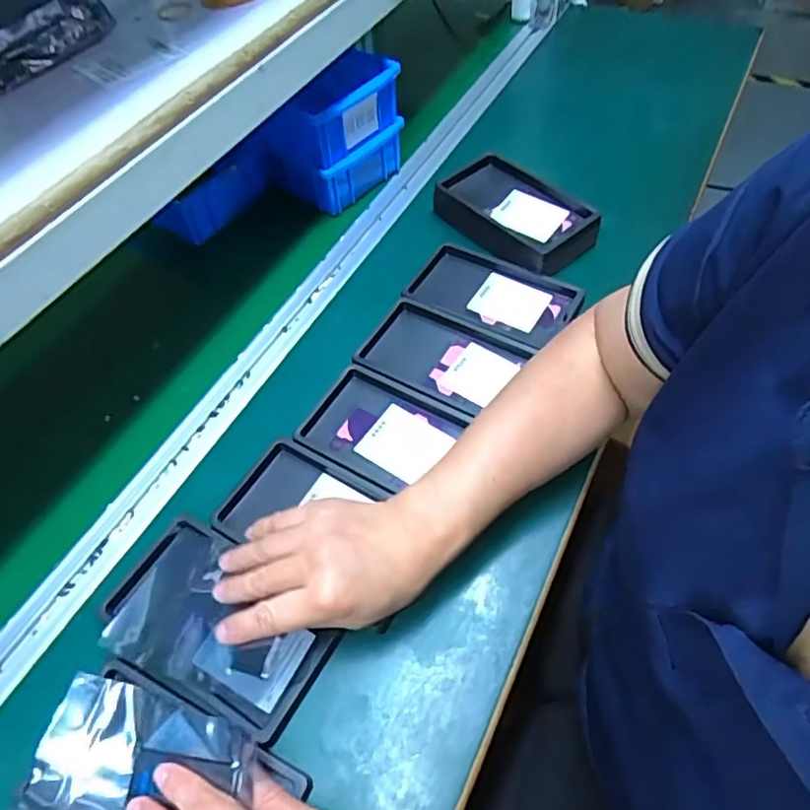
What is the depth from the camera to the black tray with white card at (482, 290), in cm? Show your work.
Opposite edges: (424, 266), (568, 323)
Physical size across the view ≈ 15.5 cm
Size in the image = √((568 - 424)² + (323 - 266)²) = 155 px
Focal length ≈ 580 px
Depth = focal length · physical size / size in the image = 580 · 15.5 / 155 = 58.0 cm
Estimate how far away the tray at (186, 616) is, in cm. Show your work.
Opposite edges: (130, 574), (309, 688)
Physical size across the view ≈ 15.0 cm
Size in the image = √((309 - 130)² + (688 - 574)²) = 212 px
Depth = focal length · physical size / size in the image = 580 · 15.0 / 212 = 41.0 cm
